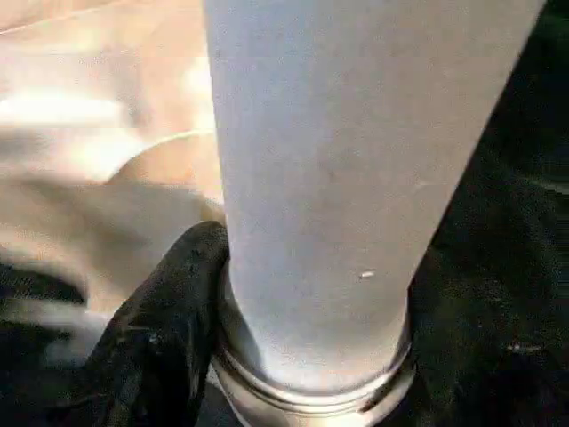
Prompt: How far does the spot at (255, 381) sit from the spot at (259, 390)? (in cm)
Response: 0.2 cm

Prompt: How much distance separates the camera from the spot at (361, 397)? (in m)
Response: 0.082 m

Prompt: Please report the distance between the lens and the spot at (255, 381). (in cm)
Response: 8.4 cm

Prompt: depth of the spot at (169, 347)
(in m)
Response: 0.069 m

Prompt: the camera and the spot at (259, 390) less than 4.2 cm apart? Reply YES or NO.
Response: NO

